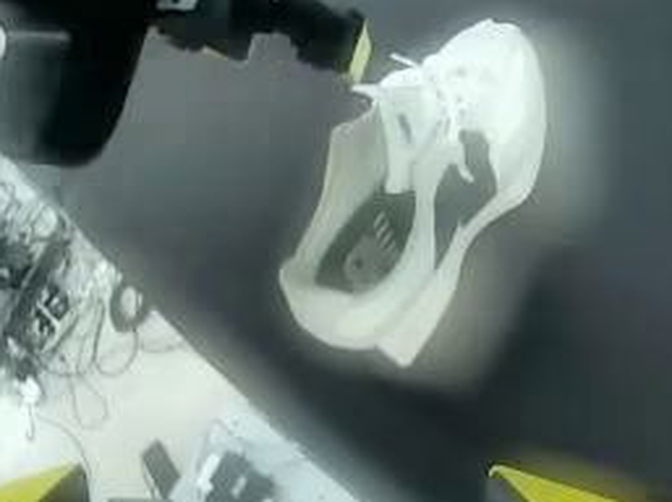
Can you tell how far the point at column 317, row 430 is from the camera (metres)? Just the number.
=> 0.414
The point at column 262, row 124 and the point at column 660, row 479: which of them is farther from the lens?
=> point at column 262, row 124
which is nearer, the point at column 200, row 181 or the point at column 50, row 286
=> point at column 200, row 181
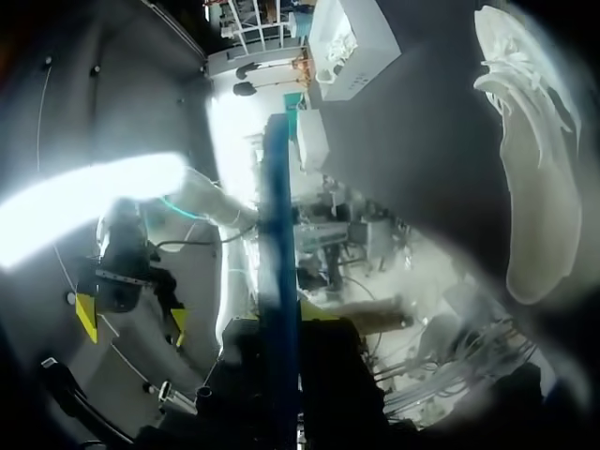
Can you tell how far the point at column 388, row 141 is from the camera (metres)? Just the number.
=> 0.430
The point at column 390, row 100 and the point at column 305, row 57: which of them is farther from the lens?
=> point at column 305, row 57
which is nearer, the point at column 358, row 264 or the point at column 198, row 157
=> point at column 358, row 264
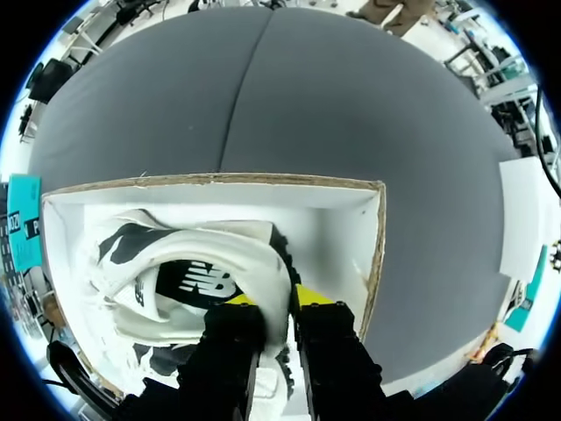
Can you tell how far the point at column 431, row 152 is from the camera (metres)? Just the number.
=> 0.187
